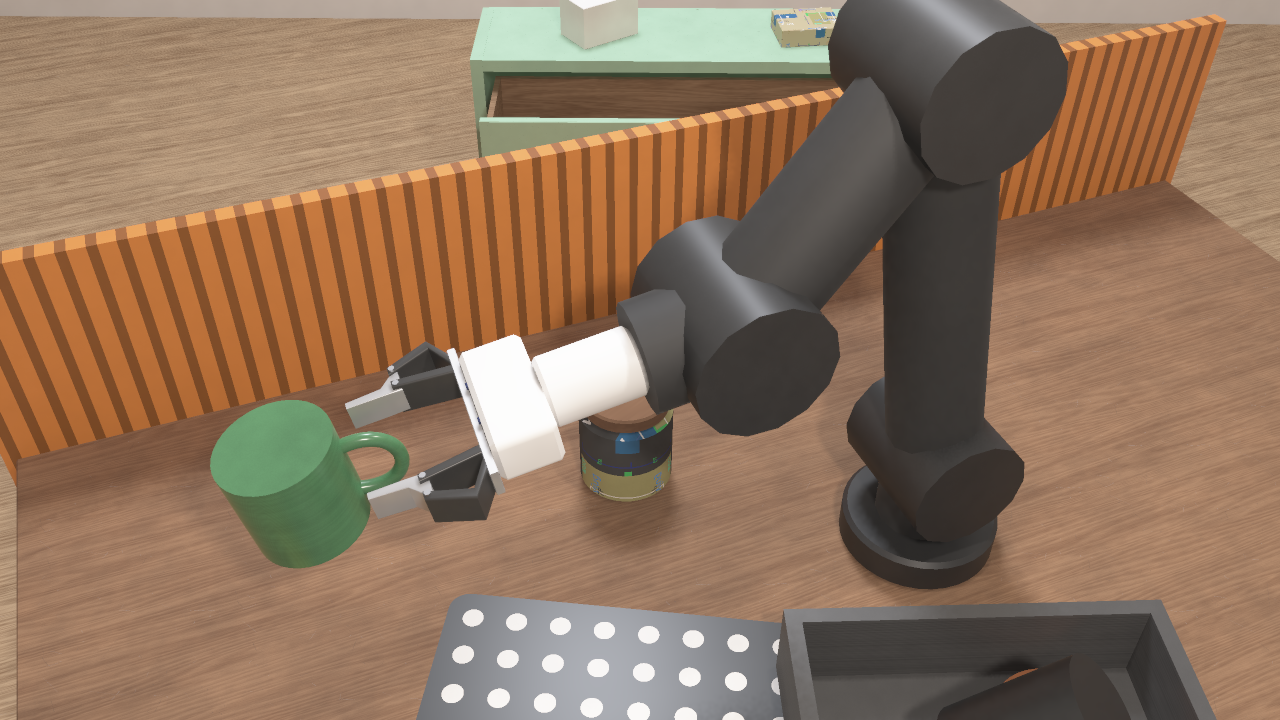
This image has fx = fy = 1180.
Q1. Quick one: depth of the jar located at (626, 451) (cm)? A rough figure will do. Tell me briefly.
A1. Seen from the camera, the jar located at (626, 451) lies at a depth of 106cm.

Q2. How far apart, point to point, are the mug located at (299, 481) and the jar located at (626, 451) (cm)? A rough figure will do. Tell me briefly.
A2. Between the mug located at (299, 481) and the jar located at (626, 451), the distance is 40cm.

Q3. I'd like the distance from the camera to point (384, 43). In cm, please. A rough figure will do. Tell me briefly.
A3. In camera coordinates, point (384, 43) has a depth of 362cm.

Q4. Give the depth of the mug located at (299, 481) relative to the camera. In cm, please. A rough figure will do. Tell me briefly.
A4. The range from the camera to the mug located at (299, 481) is 72cm.

